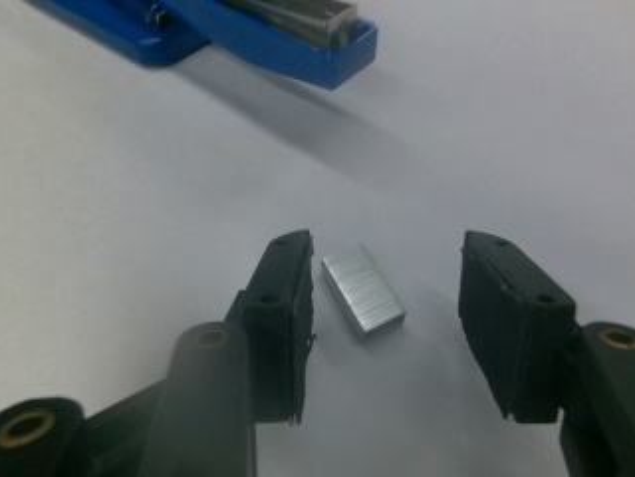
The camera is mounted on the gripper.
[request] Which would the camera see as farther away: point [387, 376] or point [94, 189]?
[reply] point [94, 189]
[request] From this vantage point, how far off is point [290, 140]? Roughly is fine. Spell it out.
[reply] fifteen centimetres
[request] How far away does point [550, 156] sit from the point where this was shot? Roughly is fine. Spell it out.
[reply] fifteen centimetres
